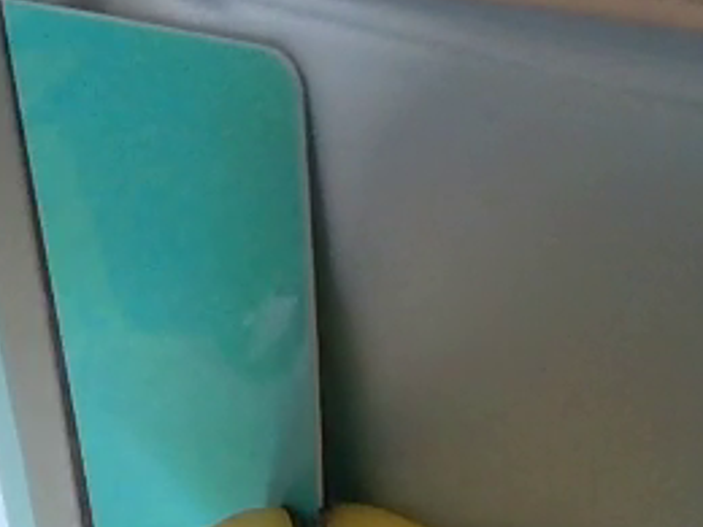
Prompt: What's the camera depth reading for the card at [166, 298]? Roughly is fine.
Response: 98 mm.

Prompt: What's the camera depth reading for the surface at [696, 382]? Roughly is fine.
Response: 75 mm.

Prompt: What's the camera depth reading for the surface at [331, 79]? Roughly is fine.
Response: 80 mm.

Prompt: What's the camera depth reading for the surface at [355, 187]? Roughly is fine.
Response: 83 mm.

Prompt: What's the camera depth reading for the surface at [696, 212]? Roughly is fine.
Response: 70 mm.

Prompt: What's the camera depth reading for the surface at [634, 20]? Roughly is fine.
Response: 68 mm.

